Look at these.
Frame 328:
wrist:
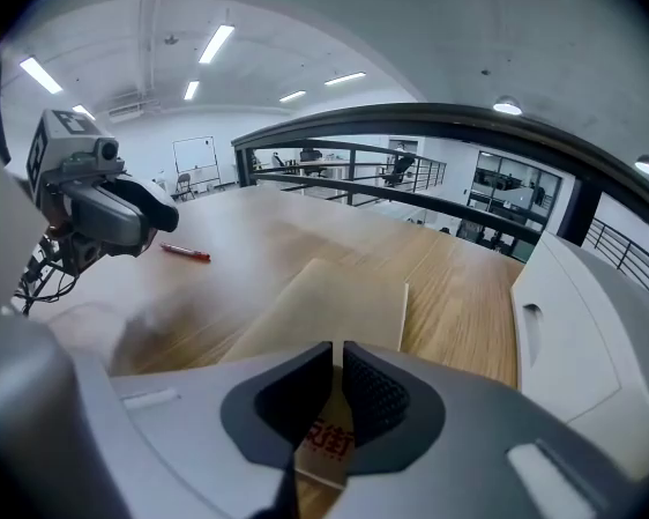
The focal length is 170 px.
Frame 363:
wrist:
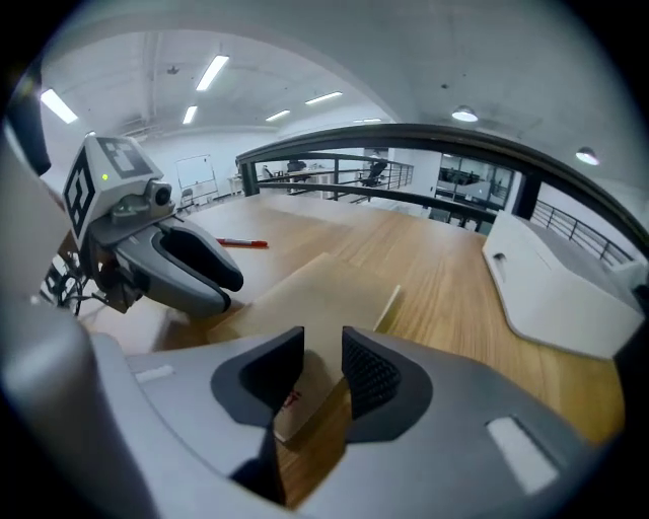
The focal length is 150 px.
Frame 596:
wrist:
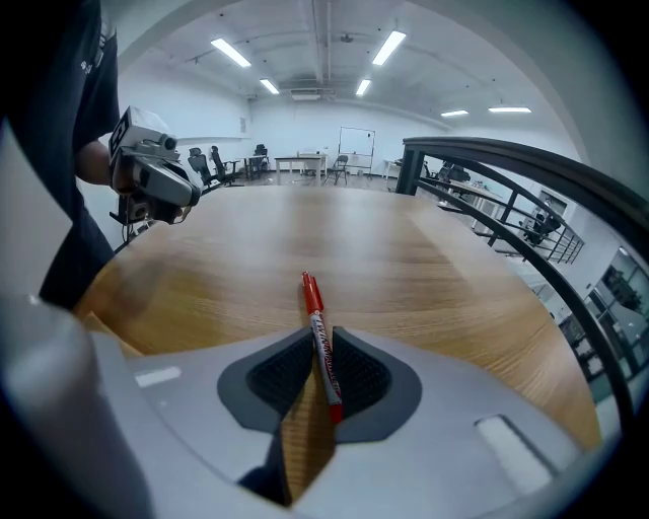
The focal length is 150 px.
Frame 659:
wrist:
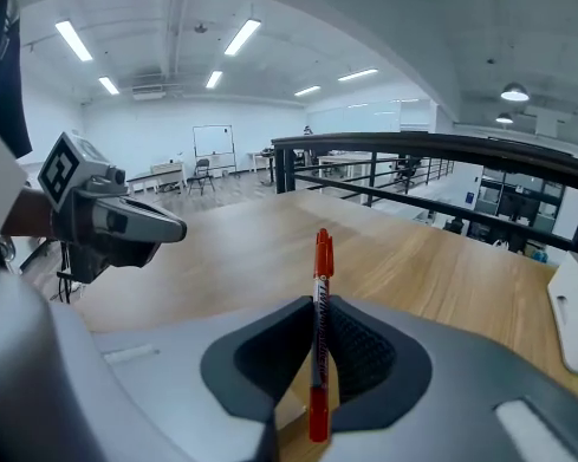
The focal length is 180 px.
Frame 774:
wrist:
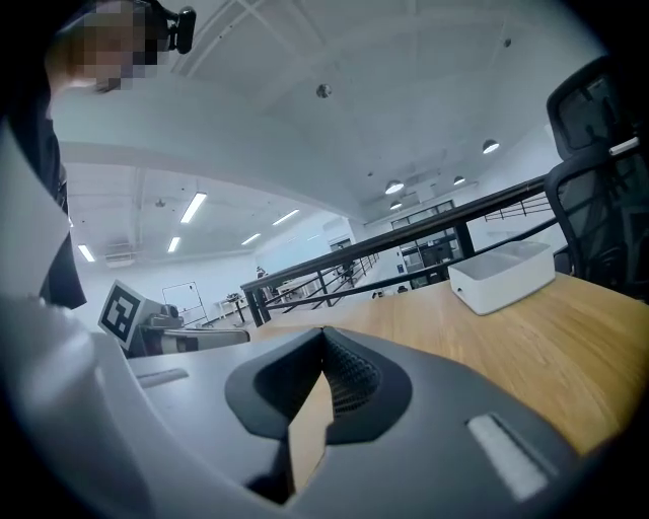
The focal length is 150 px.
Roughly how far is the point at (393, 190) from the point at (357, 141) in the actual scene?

1584 mm

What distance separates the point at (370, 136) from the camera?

3064 mm

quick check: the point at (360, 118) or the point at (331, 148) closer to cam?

the point at (360, 118)

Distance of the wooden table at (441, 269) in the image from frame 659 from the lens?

257 mm

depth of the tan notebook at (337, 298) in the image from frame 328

153 mm

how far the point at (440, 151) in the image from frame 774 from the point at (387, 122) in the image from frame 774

2797 mm

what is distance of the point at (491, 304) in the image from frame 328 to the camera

139 mm

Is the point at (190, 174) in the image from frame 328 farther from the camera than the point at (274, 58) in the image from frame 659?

yes

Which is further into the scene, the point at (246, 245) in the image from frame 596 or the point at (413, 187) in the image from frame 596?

the point at (413, 187) in the image from frame 596

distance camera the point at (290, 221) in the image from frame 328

338 mm

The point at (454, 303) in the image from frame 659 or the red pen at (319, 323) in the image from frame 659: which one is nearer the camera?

the red pen at (319, 323) in the image from frame 659

